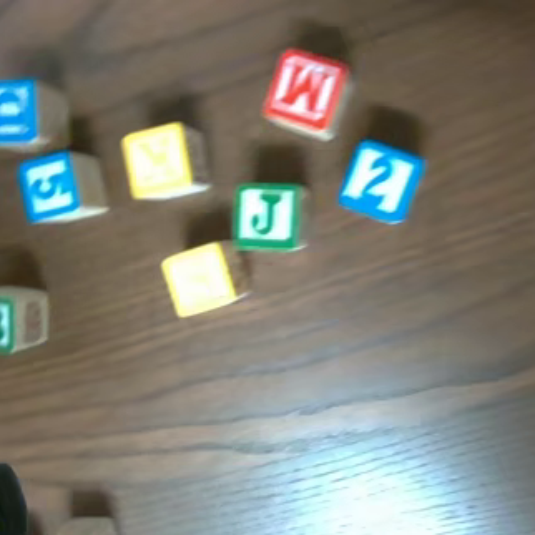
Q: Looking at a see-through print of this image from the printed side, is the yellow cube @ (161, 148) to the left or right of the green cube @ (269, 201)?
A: Left.
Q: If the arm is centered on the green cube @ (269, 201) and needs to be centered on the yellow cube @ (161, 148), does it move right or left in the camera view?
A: Left.
